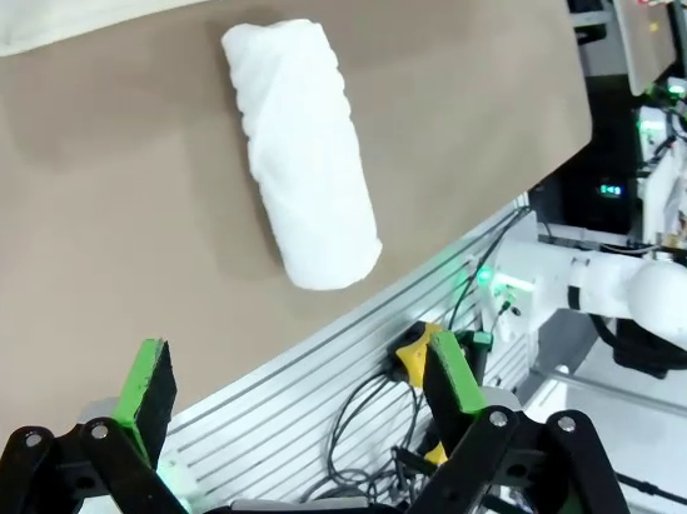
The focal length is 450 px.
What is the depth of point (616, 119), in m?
1.431
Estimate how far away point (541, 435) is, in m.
0.089
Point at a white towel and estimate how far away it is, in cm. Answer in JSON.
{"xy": [305, 163], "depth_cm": 32.3}
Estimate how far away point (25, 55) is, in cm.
26.6
